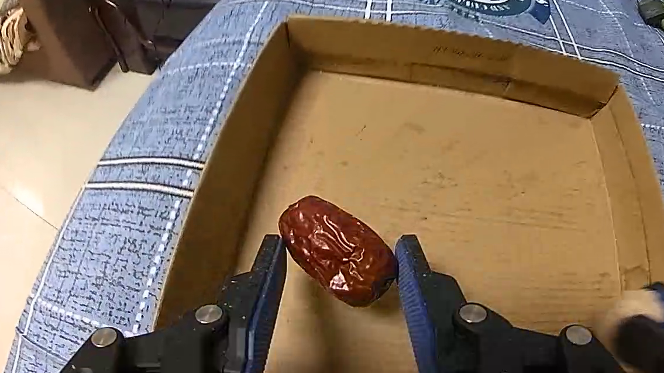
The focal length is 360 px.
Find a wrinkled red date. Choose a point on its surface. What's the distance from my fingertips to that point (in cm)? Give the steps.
Where the fingertips would meet: pixel (340, 244), depth ≈ 13.1 cm
Wrinkled red date: pixel (341, 252), depth ≈ 11.0 cm
Ahead = object depth − fingertip depth = 11.0 − 13.1 = -2.1 cm
Right of the fingertips ≈ 0.0 cm
Down from the fingertips ≈ -0.3 cm
Straight-line distance = √(ahead² + right² + down²) = √((-2.1)² + 0.0² + (-0.3)²) = 2.1 cm
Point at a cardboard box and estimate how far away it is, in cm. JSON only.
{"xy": [506, 154], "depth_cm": 17.5}
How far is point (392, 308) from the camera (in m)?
0.13
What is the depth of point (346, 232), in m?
0.11
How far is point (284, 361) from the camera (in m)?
0.12
